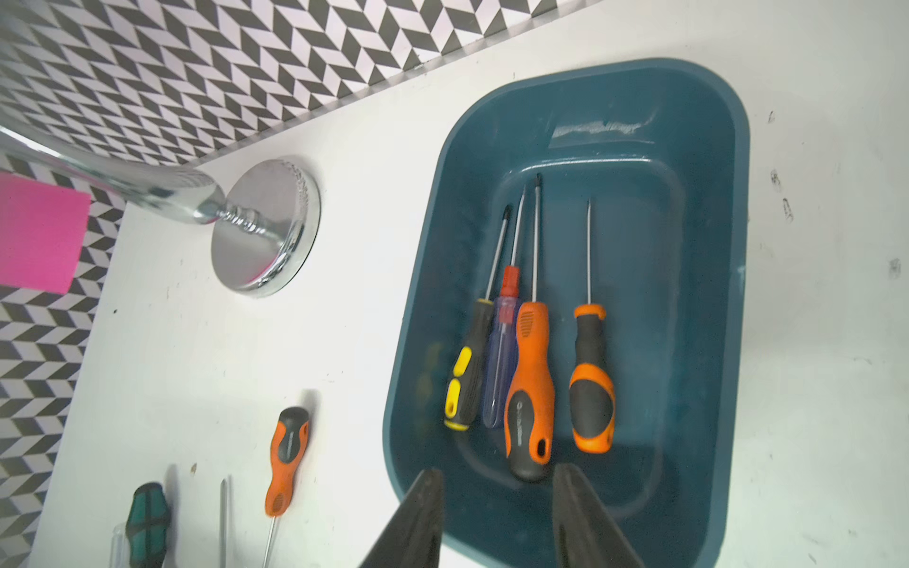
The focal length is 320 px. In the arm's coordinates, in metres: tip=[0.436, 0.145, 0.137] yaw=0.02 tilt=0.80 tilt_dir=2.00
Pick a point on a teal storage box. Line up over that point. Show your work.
Teal storage box: pixel (728, 246)
Spot straight below the gripper: (543, 435)
Offset right in the image ≈ 0.089 m
Offset up in the image ≈ 0.081 m
Image right, in the arm's axes = (cos(yaw), sin(yaw)) = (cos(0.02), sin(0.02)) = (1.000, 0.020)
Image up, in the arm's axes = (-sin(yaw), cos(yaw)) = (-0.020, 1.000)
Move = offset right × image right + offset up × image up = 0.089 × (1.000, 0.020) + 0.081 × (-0.020, 1.000) = (0.087, 0.083) m
Target = tip + move = (0.436, 0.145) + (0.087, 0.083) = (0.523, 0.228) m
Length of the move = √(0.087² + 0.083²) = 0.120 m
Lined up already (within 0.02 m)? 0.120 ≥ 0.02, so no
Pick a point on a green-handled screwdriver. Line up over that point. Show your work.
Green-handled screwdriver: pixel (147, 521)
Spot straight below the gripper: (543, 435)
Offset right in the image ≈ -0.385 m
Offset up in the image ≈ -0.097 m
Image right, in the arm's axes = (cos(yaw), sin(yaw)) = (cos(0.02), sin(0.02)) = (1.000, 0.020)
Image up, in the arm's axes = (-sin(yaw), cos(yaw)) = (-0.020, 1.000)
Move = offset right × image right + offset up × image up = -0.385 × (1.000, 0.020) + (-0.097) × (-0.020, 1.000) = (-0.383, -0.105) m
Target = tip + move = (0.436, 0.145) + (-0.383, -0.105) = (0.053, 0.040) m
Length of the move = √((-0.383)² + (-0.105)²) = 0.397 m
Lined up already (within 0.02 m)? 0.397 ≥ 0.02, so no
